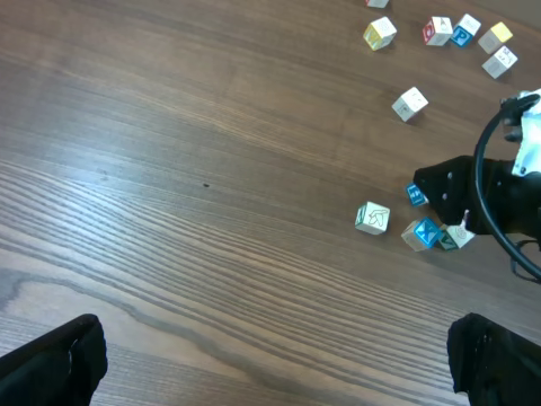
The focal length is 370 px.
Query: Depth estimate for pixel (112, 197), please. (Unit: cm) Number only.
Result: 42.7
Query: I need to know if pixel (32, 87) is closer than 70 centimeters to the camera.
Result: Yes.
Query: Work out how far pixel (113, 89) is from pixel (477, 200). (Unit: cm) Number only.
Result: 42.8
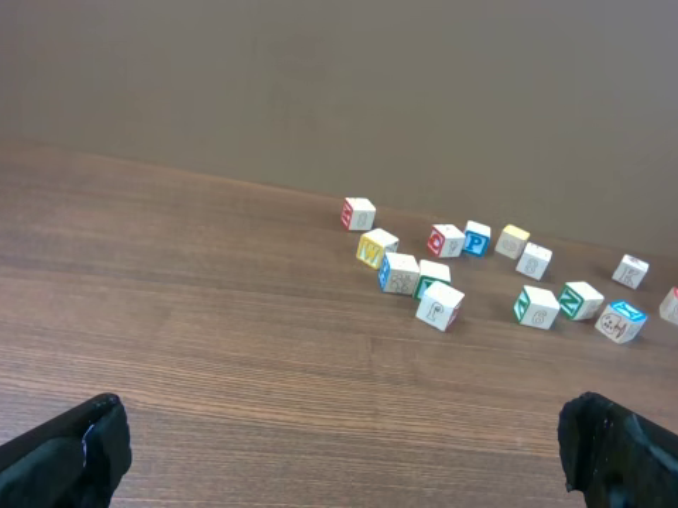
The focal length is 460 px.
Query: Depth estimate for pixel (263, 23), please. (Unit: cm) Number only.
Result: 51.8
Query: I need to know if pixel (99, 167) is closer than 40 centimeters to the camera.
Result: No.
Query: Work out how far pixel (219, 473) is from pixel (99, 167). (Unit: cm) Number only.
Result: 43.9
